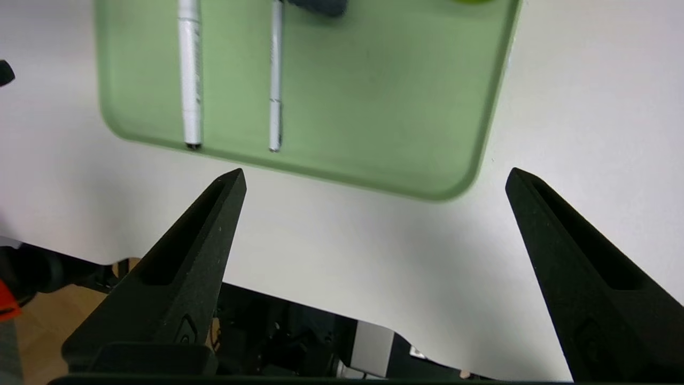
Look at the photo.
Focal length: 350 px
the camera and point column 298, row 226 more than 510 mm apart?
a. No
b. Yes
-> a
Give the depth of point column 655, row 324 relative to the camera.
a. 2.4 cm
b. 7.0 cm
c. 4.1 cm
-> b
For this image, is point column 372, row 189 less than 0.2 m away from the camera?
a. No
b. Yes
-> a
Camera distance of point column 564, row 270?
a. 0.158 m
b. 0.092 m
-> b
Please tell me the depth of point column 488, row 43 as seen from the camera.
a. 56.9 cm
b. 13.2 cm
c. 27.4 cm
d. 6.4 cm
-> c
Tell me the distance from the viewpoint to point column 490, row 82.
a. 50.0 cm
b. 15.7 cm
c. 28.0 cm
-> c
